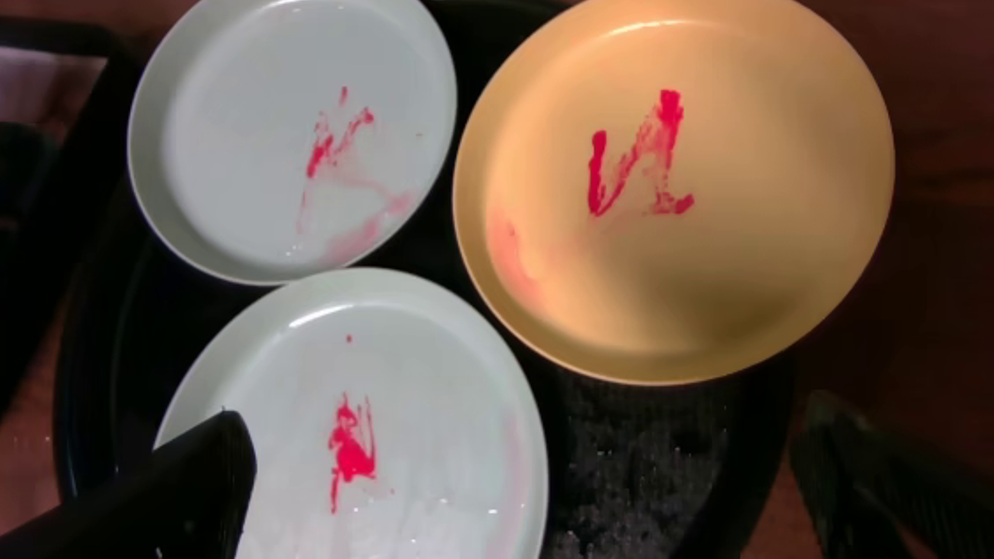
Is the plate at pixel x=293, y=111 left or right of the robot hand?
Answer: Pretty sure it's left.
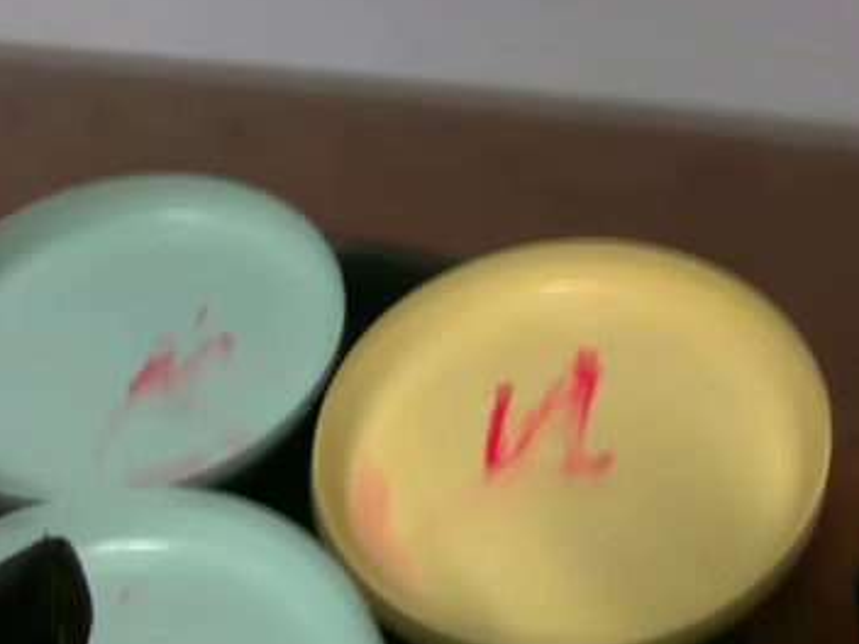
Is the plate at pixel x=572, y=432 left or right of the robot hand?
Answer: Pretty sure it's right.
